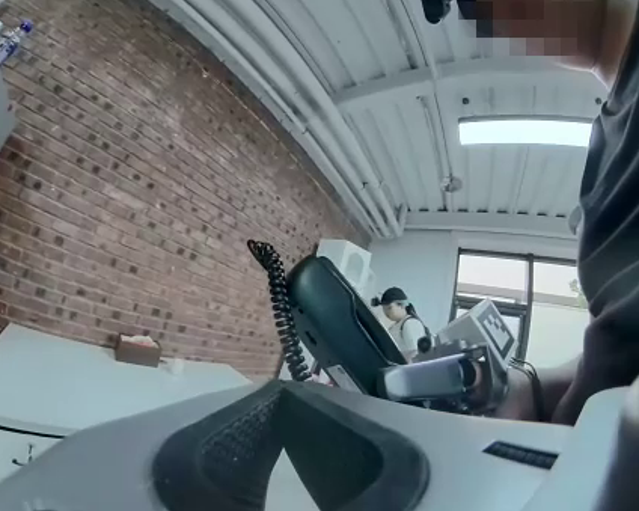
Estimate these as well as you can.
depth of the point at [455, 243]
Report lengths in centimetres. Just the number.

278.7

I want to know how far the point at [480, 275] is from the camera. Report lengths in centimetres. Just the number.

276.0

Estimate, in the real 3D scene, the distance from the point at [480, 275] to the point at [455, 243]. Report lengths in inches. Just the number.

21.1

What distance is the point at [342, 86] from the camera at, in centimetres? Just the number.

166.3

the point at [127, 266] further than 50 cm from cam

Yes.

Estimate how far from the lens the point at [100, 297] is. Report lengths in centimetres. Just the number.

73.6

